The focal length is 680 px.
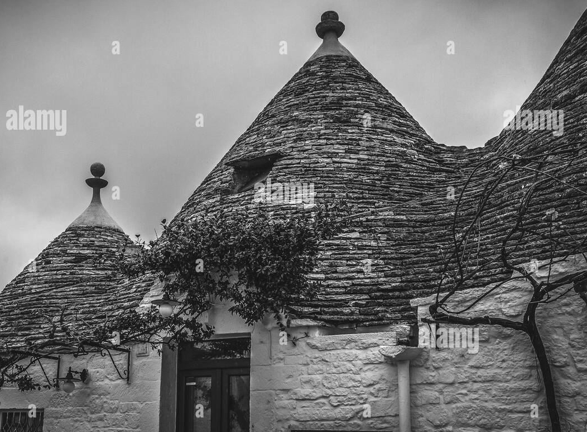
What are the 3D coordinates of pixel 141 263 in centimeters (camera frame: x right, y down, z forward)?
(-154, 48, 687)

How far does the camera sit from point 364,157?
8.57 metres

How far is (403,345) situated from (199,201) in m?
3.85

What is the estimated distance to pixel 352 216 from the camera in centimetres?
746

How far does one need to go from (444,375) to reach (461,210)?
2.15m

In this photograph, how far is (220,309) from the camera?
6845 millimetres

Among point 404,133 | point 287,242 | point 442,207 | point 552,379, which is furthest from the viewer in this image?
point 404,133

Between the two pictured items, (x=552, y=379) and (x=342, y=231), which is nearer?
(x=552, y=379)

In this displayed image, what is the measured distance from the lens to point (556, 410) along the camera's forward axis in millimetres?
5067

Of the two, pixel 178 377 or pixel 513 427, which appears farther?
pixel 178 377

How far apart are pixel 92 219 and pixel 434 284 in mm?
6893

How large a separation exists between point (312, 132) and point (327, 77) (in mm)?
1357

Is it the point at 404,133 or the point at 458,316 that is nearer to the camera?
the point at 458,316

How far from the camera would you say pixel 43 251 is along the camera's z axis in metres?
10.9

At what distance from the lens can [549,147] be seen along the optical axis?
6.66m

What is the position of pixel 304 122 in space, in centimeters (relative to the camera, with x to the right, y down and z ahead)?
(14, -125, 906)

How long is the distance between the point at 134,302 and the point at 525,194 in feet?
15.0

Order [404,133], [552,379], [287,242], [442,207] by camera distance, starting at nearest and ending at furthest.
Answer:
[552,379] → [287,242] → [442,207] → [404,133]

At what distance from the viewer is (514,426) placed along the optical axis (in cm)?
530

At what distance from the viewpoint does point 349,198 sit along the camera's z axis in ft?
25.8

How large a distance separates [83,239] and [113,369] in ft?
13.3

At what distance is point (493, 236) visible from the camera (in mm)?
6358

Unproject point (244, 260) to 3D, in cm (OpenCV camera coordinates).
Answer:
(-47, 42, 639)
